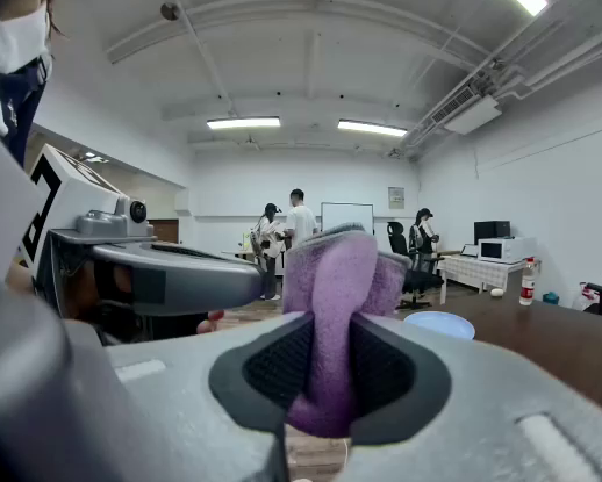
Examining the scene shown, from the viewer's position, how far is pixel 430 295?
2.57 meters

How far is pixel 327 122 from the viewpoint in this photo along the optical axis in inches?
128.91

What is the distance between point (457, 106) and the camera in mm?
1545

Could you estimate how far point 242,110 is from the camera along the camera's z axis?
9.827ft

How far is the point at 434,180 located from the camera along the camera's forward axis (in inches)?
132.26

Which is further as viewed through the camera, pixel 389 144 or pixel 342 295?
pixel 389 144

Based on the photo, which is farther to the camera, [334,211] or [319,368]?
[334,211]

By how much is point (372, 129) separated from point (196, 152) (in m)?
4.29

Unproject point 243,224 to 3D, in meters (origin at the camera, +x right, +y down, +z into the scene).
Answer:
(-1.367, -0.372, 4.120)

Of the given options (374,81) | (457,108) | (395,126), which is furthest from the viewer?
(395,126)

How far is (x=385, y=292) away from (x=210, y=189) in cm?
476.8

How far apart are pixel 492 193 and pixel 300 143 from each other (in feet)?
13.58

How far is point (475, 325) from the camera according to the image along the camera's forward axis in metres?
0.44

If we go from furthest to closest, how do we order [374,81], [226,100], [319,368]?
[226,100]
[374,81]
[319,368]

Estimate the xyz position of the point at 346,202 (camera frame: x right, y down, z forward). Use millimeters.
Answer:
(1100, -929, 4056)

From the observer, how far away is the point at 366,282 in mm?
104

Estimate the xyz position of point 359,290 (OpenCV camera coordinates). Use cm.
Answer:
(3.5, 3.1, 10.2)

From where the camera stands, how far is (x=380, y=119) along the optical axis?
2.93 metres

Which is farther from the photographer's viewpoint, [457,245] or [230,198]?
[230,198]

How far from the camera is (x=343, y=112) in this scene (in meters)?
2.90

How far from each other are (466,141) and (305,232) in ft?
12.10

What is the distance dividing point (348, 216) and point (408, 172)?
90.14 inches

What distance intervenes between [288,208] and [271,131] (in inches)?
74.01
